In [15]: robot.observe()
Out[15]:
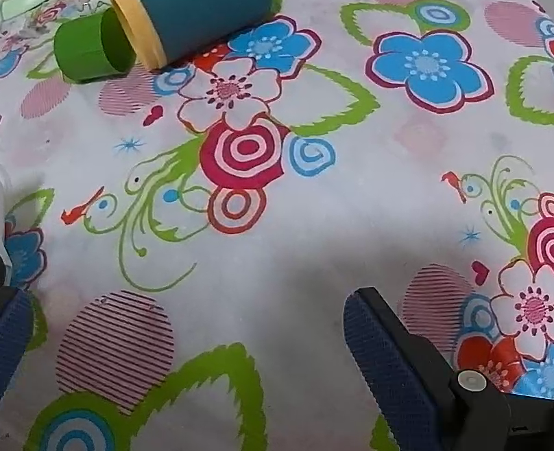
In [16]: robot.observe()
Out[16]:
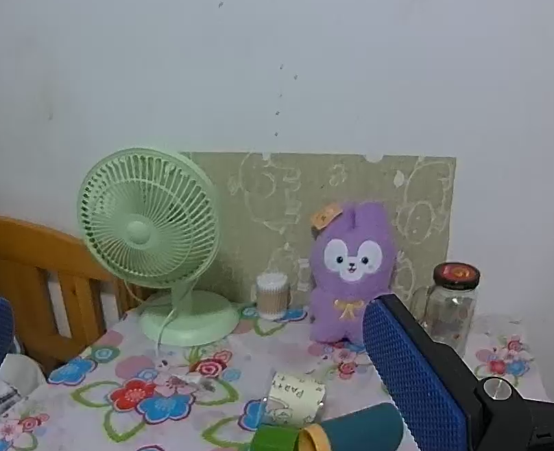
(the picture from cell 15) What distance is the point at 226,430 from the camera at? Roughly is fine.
It's 148 mm away.
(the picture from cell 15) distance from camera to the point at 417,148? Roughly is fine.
I'd estimate 205 mm.
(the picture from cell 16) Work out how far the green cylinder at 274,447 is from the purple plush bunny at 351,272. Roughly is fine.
Looks like 305 mm.
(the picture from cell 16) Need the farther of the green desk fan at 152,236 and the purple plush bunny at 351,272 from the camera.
The farther one is the purple plush bunny.
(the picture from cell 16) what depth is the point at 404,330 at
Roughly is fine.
Roughly 101 mm from the viewpoint.
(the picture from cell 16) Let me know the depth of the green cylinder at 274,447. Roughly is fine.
Its depth is about 404 mm.
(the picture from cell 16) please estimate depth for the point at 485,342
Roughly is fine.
Around 627 mm.
